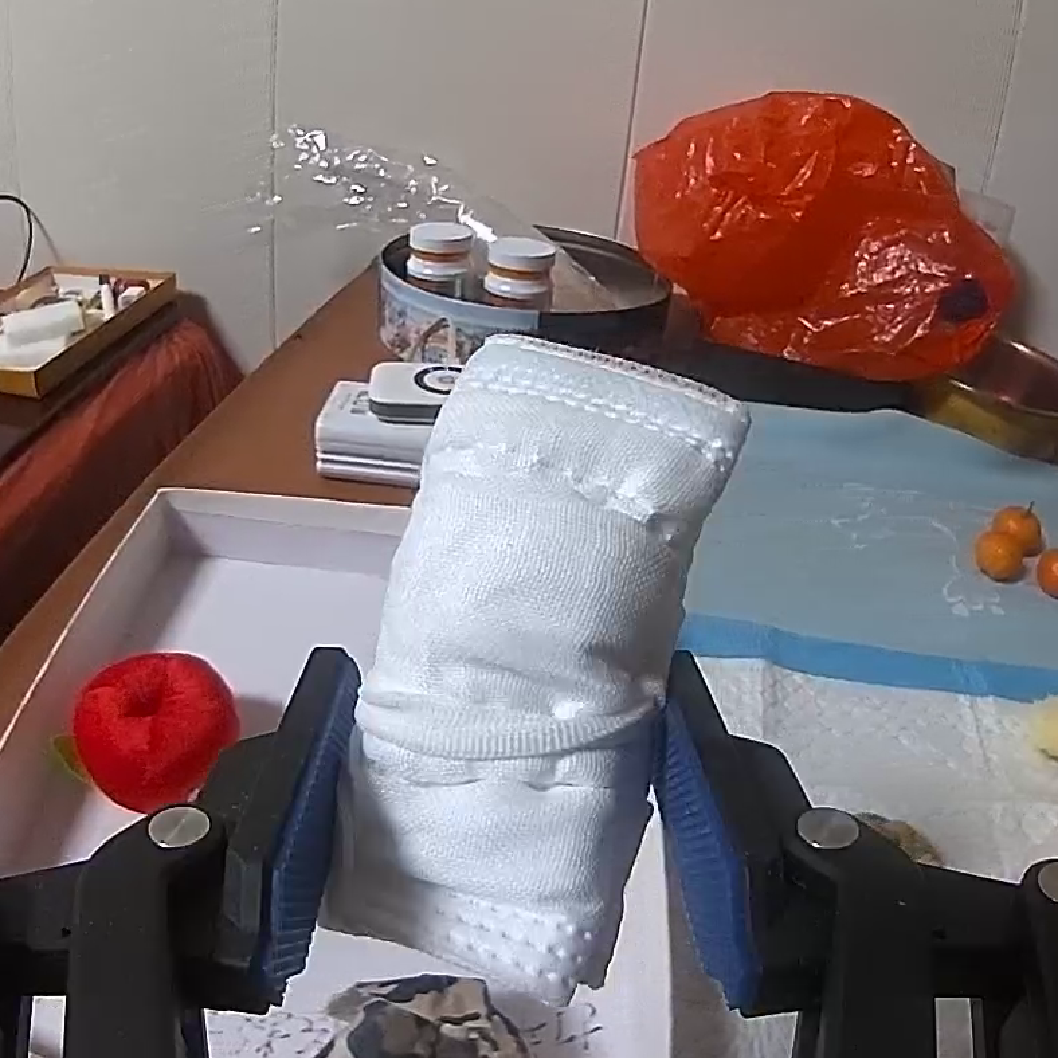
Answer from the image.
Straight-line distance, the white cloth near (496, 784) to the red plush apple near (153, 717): 24.3 cm.
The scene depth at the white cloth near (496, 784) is 9.3 cm.
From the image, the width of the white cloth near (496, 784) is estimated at 3.5 cm.
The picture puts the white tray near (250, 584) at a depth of 42.8 cm.
